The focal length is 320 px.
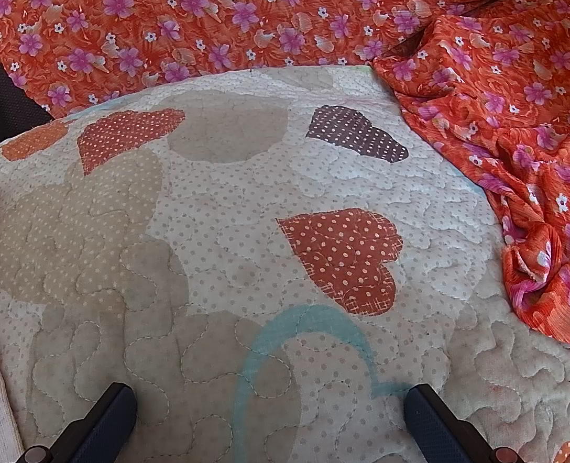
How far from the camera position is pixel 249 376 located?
0.337ft

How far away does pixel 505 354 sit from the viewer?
4.34 inches

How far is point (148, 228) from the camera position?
14.5cm

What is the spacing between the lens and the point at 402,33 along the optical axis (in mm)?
326

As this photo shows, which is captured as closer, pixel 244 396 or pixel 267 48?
pixel 244 396

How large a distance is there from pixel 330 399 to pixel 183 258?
0.084 metres

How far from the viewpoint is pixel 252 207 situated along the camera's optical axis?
15.8 centimetres

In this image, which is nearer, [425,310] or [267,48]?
[425,310]

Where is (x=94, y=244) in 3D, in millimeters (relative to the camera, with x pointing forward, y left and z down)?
(136, 91, 3)

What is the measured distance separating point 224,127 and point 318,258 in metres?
0.123

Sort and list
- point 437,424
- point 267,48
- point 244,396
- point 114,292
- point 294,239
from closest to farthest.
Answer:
point 437,424 → point 244,396 → point 114,292 → point 294,239 → point 267,48

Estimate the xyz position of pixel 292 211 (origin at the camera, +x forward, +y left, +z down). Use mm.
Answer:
(159, -4, -10)

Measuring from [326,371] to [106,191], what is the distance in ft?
0.484

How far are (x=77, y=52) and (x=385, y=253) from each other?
37.2 centimetres

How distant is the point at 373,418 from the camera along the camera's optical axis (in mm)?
94

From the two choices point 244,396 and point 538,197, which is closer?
point 244,396

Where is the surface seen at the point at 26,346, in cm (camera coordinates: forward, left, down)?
(9.8, 11.0, 4.3)

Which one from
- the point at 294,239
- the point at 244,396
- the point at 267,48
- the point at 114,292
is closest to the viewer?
the point at 244,396

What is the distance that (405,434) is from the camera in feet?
0.293

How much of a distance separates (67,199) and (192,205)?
0.266 ft

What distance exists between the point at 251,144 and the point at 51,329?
0.497 ft

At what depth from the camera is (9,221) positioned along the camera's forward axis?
0.146 m

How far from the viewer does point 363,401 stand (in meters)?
0.098
